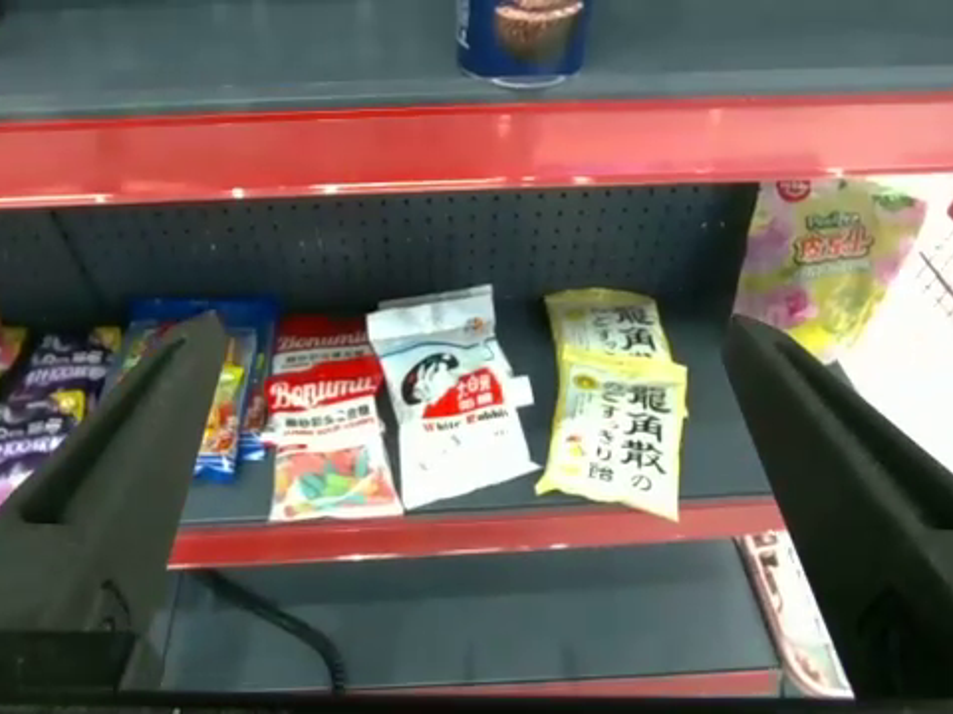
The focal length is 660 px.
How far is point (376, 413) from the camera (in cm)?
67.0
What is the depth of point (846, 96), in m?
0.326
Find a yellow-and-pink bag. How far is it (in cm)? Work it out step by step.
Position in the image: (822, 248)
Endpoints: (752, 216), (888, 285)
Size in the image = √((888 - 752)² + (285 - 216)²) = 153 px
Physical size ≈ 16.9 cm
Depth = focal length × physical size / size in the image = 660 × 16.9 / 153 = 72.9 cm
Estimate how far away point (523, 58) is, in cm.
31.3
